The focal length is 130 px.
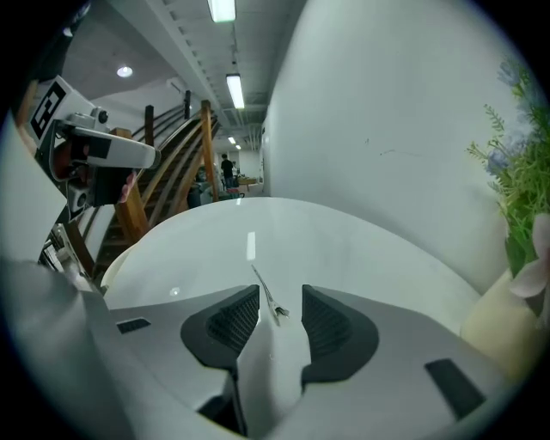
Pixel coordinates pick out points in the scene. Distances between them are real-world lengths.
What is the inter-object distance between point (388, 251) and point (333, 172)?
0.412m

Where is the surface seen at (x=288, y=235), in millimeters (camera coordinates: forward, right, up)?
(266, 18, -26)

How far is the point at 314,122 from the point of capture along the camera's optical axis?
58.1 cm

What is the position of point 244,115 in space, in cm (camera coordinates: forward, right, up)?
(302.3, -99.1, 304.1)

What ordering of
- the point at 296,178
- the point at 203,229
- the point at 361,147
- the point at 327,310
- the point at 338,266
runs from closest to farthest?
1. the point at 327,310
2. the point at 338,266
3. the point at 203,229
4. the point at 361,147
5. the point at 296,178

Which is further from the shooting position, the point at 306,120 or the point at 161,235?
the point at 306,120

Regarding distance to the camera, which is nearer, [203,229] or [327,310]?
[327,310]

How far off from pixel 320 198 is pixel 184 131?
89.48 inches

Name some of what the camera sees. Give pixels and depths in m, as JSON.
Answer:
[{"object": "thin metal pin", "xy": [263, 284], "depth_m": 0.152}]

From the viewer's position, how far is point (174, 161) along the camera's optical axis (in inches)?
53.69

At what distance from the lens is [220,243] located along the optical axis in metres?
0.239

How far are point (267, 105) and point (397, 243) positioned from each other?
3.485 meters

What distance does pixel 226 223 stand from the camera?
12.74 inches

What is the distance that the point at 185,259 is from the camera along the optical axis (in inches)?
7.55

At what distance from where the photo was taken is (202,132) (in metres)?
2.017

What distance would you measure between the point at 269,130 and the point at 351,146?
8.623 feet

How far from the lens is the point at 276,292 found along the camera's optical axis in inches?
5.56

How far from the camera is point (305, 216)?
13.99 inches
